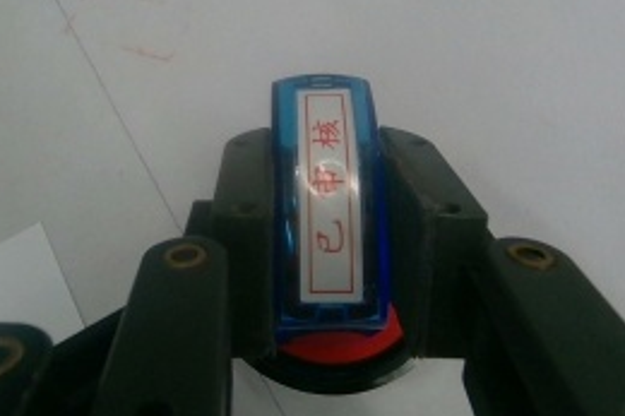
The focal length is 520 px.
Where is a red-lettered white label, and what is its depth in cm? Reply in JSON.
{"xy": [325, 150], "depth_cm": 9.2}
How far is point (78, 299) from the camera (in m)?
0.148
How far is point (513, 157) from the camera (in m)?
0.161
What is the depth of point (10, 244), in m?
0.155
